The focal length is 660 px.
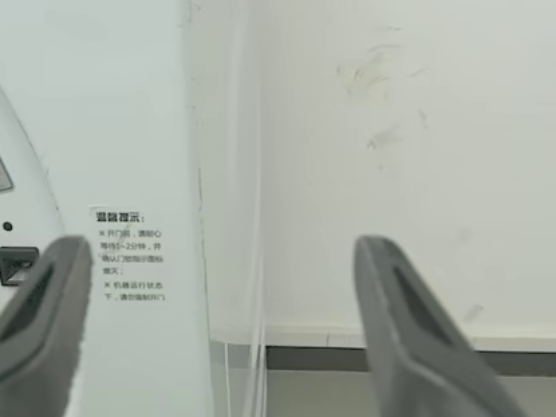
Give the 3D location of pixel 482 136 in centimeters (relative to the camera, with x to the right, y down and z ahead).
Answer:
(27.0, -9.7, 91.2)

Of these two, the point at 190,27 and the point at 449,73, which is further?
the point at 449,73

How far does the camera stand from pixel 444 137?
91.5 centimetres

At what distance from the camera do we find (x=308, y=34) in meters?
0.87

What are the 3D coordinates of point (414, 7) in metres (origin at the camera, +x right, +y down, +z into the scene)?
(0.170, -0.254, 0.857)

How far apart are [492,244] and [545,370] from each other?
22.1cm

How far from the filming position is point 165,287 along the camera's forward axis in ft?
1.03

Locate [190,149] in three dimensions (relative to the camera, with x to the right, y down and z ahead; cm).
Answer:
(-3.8, -2.6, 28.9)

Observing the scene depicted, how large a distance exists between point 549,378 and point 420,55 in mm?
523

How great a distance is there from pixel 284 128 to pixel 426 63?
0.661 feet

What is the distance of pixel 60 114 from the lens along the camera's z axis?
283mm

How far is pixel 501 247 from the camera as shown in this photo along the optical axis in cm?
96.6

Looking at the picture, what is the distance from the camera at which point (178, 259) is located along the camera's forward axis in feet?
1.01

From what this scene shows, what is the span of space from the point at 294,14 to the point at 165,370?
2.077ft

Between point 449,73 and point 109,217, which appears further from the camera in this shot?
point 449,73

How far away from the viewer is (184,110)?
28.2 cm

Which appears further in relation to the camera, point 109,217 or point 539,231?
point 539,231

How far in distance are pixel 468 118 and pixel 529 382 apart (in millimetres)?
411

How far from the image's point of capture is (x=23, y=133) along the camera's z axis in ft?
1.00

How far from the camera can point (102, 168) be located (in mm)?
292

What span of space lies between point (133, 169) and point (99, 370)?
0.11 meters
